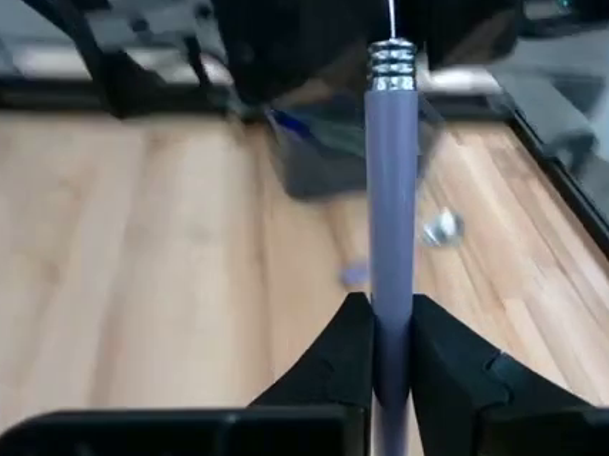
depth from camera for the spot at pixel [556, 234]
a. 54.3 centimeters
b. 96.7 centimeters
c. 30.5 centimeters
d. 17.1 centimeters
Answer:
a
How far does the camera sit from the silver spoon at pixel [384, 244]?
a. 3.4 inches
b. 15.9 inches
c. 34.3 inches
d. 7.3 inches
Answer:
a
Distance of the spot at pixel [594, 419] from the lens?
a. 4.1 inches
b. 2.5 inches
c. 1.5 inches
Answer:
c
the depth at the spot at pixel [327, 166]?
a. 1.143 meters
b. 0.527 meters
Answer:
b
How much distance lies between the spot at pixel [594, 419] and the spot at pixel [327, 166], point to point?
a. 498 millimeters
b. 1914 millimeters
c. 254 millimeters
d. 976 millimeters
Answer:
a
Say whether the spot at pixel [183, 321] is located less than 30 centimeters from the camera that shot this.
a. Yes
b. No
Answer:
b
